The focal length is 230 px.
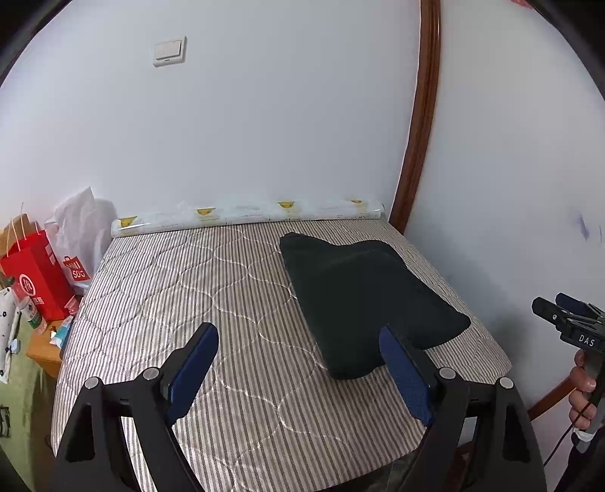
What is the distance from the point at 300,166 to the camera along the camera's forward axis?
66.0 cm

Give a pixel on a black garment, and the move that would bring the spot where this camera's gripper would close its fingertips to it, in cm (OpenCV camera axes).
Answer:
[371,299], offset (12.1, 3.1, 24.4)

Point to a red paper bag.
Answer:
(38, 276)

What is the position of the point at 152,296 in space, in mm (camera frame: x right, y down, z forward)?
(-298, 72, 400)

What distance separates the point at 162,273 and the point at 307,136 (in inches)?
20.95

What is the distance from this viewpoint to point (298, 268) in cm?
47.1

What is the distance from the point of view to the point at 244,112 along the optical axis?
0.52 meters

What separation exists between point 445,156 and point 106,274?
3.349 ft

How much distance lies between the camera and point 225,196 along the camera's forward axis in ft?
2.14

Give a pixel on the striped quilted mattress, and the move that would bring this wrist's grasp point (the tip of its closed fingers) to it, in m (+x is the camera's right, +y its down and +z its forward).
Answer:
(189, 288), offset (-0.223, 0.021, 0.302)

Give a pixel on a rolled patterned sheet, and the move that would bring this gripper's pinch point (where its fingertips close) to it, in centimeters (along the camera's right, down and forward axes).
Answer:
(246, 218), offset (-15.2, -15.7, 51.9)

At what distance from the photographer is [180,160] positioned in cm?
54.4

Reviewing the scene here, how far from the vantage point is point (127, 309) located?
360 mm

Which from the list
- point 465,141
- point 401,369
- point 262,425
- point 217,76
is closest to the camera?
point 401,369

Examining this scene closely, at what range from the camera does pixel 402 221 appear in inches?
32.45

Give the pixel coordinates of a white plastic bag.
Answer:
[81,235]

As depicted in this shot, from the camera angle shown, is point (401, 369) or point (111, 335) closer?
point (401, 369)

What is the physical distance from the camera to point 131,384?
2.37 inches

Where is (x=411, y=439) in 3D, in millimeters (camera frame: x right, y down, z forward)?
(161, 256, 228)

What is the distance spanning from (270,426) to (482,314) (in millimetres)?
645

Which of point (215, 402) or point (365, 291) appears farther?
point (365, 291)

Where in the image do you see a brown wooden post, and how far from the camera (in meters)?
[420,125], 0.608 meters

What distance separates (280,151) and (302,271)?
1.235 ft
